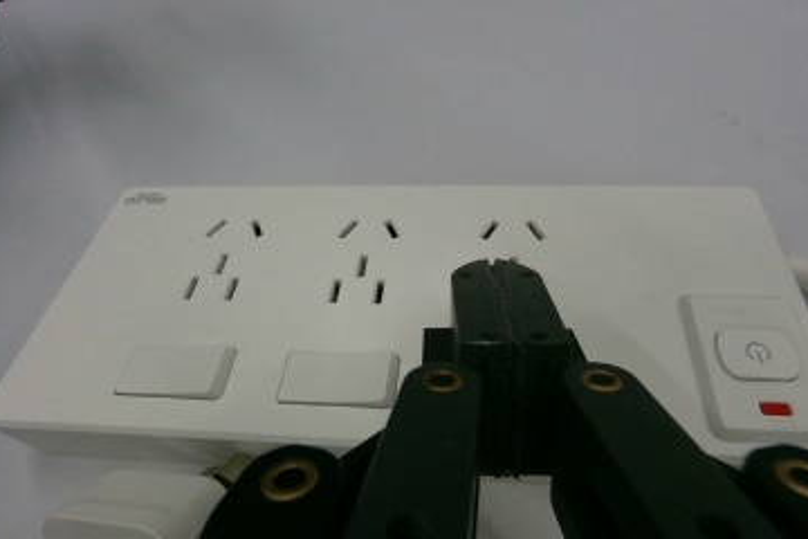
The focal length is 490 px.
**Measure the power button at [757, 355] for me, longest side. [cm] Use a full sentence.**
The physical length of the power button at [757, 355] comes to roughly 1.8cm.

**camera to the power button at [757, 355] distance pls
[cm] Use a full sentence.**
Looking through the camera, the power button at [757, 355] is about 11.5cm away.

